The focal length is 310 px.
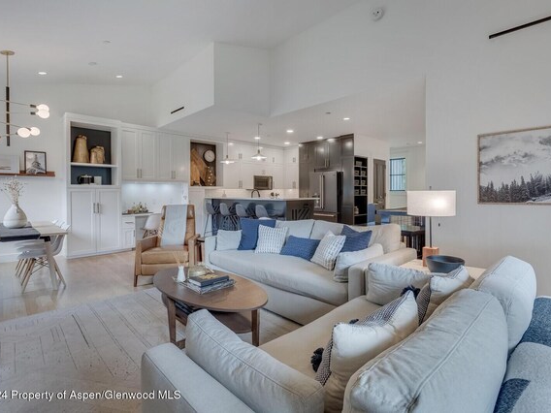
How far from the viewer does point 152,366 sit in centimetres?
109

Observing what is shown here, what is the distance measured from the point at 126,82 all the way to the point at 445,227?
6.58 m

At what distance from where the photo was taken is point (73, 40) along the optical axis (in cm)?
428

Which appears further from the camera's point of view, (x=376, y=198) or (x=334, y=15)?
(x=376, y=198)

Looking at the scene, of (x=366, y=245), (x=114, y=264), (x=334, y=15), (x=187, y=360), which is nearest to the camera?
(x=187, y=360)

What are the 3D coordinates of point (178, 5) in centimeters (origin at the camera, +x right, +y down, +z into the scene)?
(-119, -249, 384)

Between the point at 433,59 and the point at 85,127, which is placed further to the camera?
the point at 85,127

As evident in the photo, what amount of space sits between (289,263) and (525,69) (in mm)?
3102

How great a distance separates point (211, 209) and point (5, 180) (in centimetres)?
383

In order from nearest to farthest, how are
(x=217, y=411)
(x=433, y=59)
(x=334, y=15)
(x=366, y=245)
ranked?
1. (x=217, y=411)
2. (x=366, y=245)
3. (x=433, y=59)
4. (x=334, y=15)

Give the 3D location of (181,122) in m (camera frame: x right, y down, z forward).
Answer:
(-1.93, -1.74, 6.42)

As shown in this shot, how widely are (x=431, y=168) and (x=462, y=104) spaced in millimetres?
777

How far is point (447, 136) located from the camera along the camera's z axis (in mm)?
3589

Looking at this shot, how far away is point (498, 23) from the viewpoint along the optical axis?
318 cm

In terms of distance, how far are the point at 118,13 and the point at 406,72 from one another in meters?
3.62

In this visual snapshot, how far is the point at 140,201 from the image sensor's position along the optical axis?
23.8 ft

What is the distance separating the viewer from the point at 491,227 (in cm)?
333

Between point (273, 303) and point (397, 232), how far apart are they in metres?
1.50

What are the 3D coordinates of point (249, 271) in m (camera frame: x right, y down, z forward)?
(-0.27, 0.70, 3.31)

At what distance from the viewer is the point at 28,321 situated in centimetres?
297

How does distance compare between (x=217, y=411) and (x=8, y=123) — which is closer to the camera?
(x=217, y=411)

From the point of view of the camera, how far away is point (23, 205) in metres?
5.73

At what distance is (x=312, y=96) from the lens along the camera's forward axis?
491 cm
